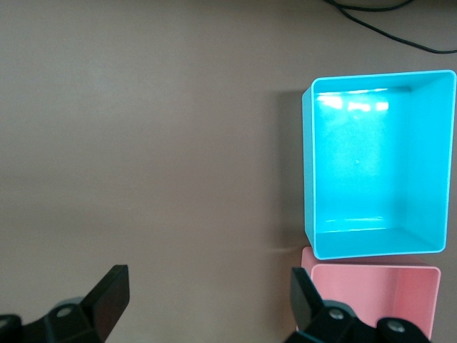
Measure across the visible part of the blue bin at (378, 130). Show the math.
Actual size ≈ 31.9 cm
Opposite edges: (378, 74), (382, 254)
Size in pixels = √((382 - 378)² + (254 - 74)²) = 180 px
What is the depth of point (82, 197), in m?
0.583
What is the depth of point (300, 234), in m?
0.598
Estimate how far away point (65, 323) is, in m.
0.100
